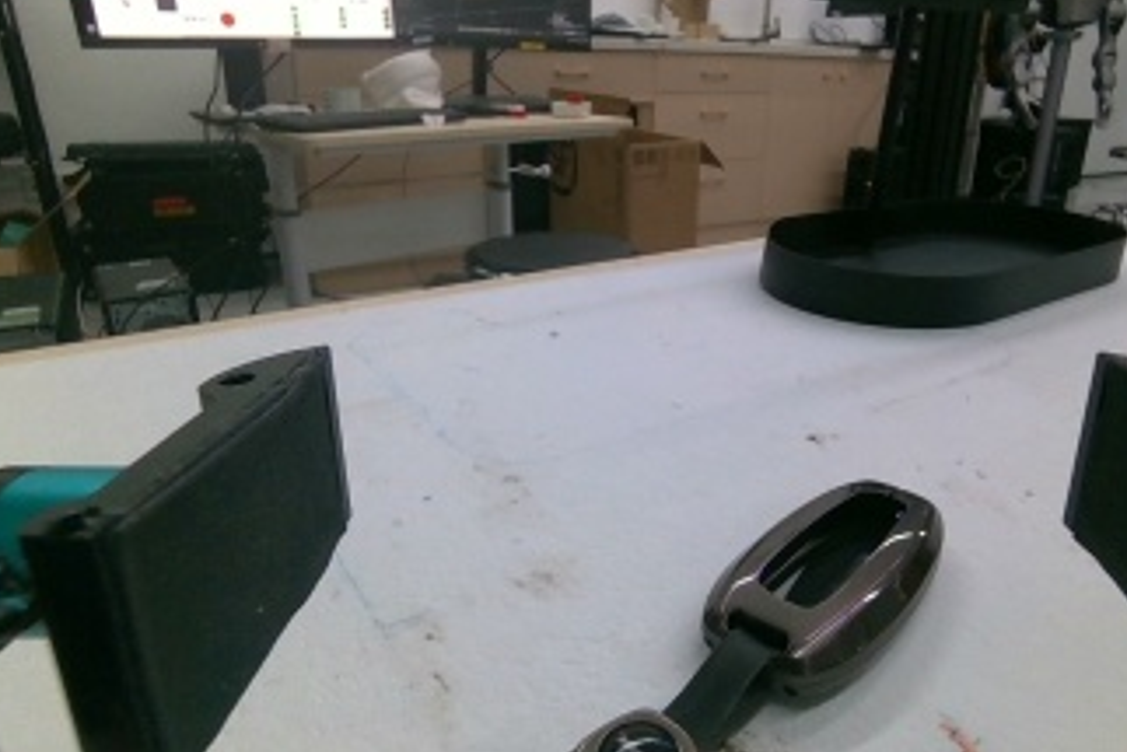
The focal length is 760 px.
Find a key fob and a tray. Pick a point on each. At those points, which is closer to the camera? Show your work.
Key fob: pixel (817, 592), depth ≈ 17.9 cm
Tray: pixel (883, 278), depth ≈ 40.5 cm
Comparison: 17.9 < 40.5
Answer: key fob
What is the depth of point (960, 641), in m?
0.188
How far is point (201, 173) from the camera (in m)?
2.330
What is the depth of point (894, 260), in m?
0.549
